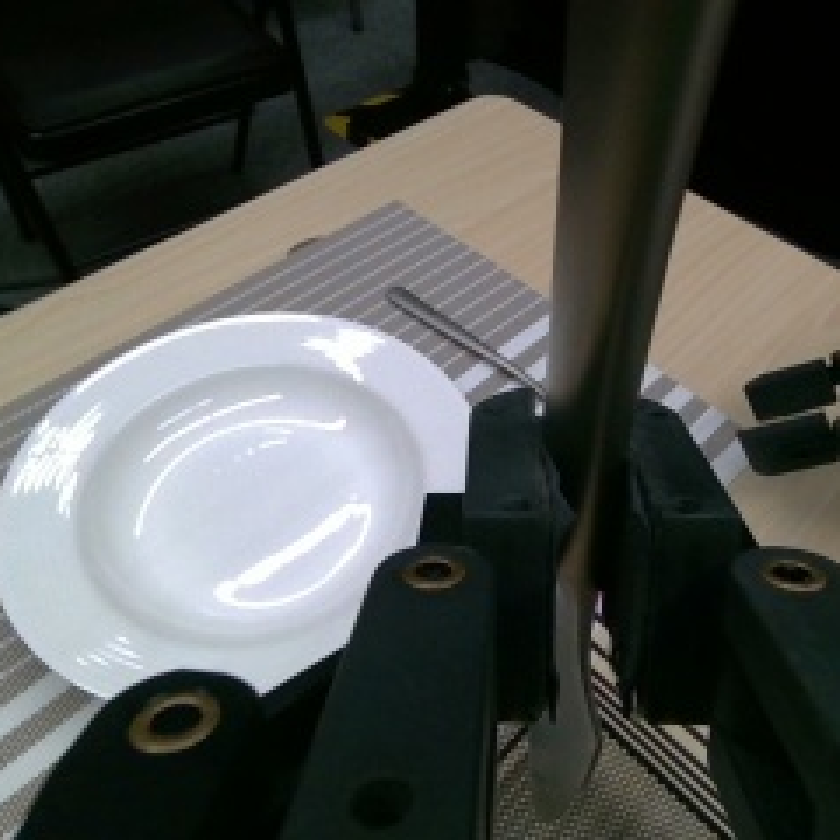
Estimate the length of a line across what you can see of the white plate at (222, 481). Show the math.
True size ~ 20.6 cm
Opposite edges: (77, 682), (352, 323)
Size in pixels = sqrt((352 - 77)**2 + (682 - 323)**2) = 452 px
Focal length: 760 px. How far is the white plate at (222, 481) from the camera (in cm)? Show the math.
Depth = focal length * true size / size in pixels = 760 * 20.6 / 452 = 34.6 cm
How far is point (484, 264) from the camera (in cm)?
49.6
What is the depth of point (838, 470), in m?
0.407
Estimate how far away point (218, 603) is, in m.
0.327
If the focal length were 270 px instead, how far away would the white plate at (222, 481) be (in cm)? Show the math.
Depth = focal length * true size / size in pixels = 270 * 20.6 / 452 = 12.3 cm
